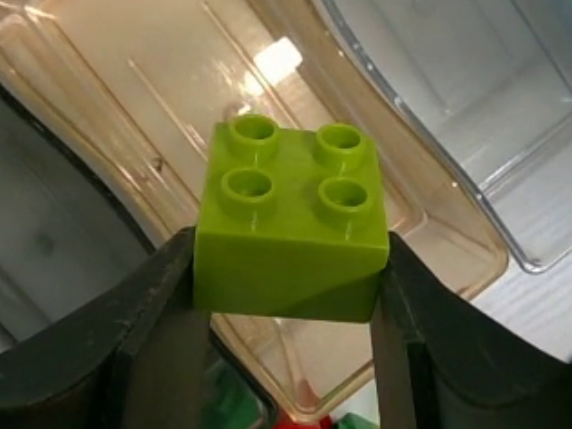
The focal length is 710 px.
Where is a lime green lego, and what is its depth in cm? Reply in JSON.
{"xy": [292, 212], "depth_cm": 11.8}
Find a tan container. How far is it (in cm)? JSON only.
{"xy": [80, 28], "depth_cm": 24.4}
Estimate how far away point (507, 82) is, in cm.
27.0
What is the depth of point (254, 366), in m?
0.202
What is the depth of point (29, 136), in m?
0.246
